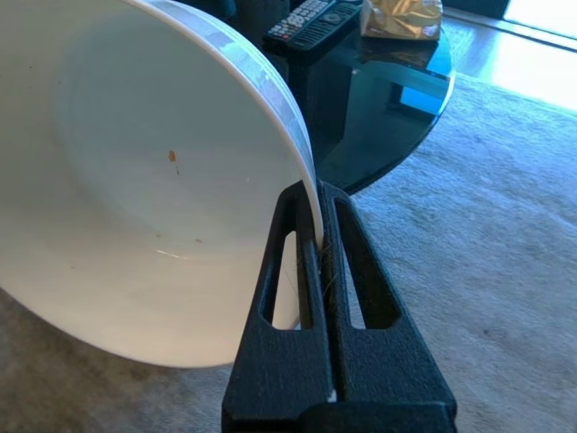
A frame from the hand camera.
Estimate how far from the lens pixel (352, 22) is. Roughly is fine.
80 cm.

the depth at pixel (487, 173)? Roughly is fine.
120 cm.

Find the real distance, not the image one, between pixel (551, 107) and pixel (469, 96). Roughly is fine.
26 cm.

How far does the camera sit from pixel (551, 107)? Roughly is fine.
141 cm.

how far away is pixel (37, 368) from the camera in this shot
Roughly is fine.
81 cm.

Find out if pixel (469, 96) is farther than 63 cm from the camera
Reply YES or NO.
YES.

